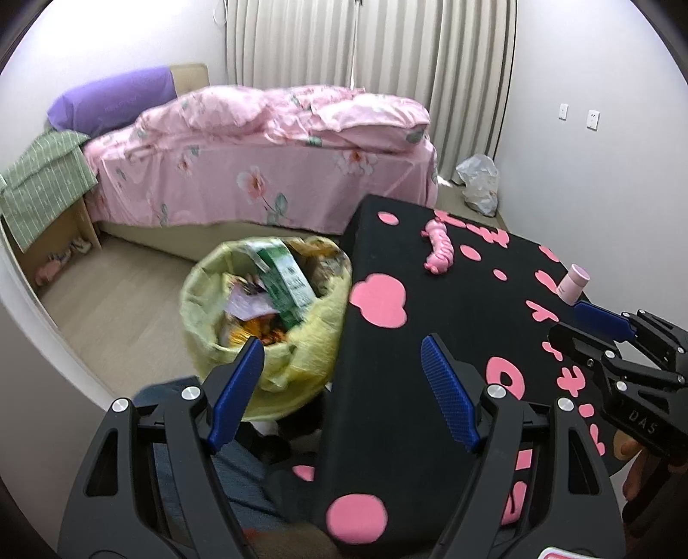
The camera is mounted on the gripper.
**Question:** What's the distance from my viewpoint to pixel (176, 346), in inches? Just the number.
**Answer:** 31.3

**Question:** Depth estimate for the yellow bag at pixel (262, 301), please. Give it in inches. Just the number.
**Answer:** 13.9

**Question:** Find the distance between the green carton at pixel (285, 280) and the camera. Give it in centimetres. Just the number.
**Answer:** 35.4

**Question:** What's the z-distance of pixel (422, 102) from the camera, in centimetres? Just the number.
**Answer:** 185.6

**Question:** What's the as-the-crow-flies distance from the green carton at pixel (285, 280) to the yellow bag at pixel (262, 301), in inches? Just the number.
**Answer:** 1.7

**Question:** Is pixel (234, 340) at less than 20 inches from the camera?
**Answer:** Yes

